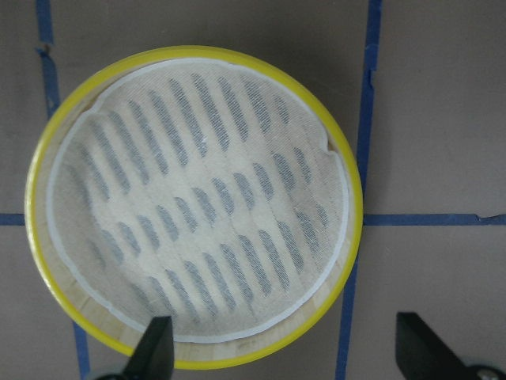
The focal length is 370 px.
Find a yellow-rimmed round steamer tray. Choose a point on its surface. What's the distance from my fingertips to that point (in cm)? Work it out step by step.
Where the fingertips would meet: pixel (281, 322), depth ≈ 16.0 cm
Yellow-rimmed round steamer tray: pixel (194, 213), depth ≈ 28.2 cm
Forward = object depth − fingertip depth = 28.2 − 16.0 = 12.2 cm
Right of the fingertips ≈ -5.8 cm
Down from the fingertips ≈ -4.0 cm
Distance = √(forward² + right² + down²) = √(12.2² + (-5.8)² + (-4.0)²) = 14.1 cm
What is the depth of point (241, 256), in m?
0.29
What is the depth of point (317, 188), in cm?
27.2
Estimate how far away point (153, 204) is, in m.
0.28
